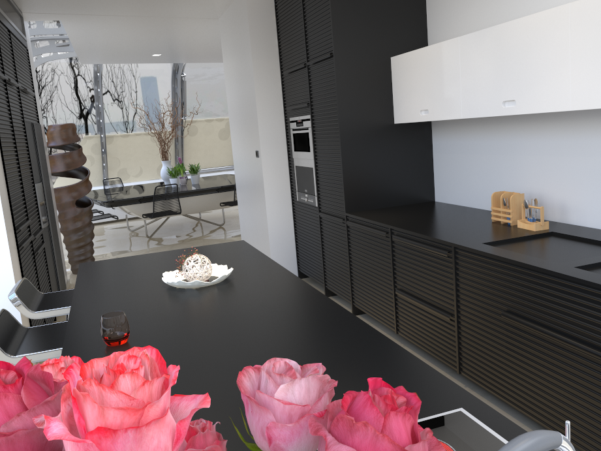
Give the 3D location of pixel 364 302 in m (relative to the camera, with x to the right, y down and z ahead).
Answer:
(0.50, 0.60, 4.48)

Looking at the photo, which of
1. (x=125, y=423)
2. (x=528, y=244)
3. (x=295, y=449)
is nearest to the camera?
(x=125, y=423)

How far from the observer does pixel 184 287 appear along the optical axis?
2675 mm

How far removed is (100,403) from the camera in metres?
0.23

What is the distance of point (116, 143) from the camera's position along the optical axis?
11719 mm

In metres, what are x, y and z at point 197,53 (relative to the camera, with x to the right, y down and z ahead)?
(-1.69, -2.83, 9.55)

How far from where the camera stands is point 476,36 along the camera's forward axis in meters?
3.48

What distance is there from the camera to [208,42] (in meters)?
8.52

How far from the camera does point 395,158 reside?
4.66 metres

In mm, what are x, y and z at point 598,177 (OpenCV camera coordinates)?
(1649, -268, 3177)

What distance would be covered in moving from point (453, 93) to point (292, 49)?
201cm

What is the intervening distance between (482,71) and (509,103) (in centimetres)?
30

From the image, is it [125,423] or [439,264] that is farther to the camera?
[439,264]

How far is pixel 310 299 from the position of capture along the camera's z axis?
234cm

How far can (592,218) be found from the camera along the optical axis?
10.7 ft

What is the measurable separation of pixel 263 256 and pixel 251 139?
3048mm

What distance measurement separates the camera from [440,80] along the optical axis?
392 cm

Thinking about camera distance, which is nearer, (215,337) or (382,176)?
(215,337)

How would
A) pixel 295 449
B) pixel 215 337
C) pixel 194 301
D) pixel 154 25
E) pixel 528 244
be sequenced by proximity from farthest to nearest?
1. pixel 154 25
2. pixel 528 244
3. pixel 194 301
4. pixel 215 337
5. pixel 295 449

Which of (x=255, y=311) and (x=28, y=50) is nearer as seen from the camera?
(x=255, y=311)

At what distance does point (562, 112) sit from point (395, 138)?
1.49m

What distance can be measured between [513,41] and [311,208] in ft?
8.54

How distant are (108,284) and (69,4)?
3.89 meters
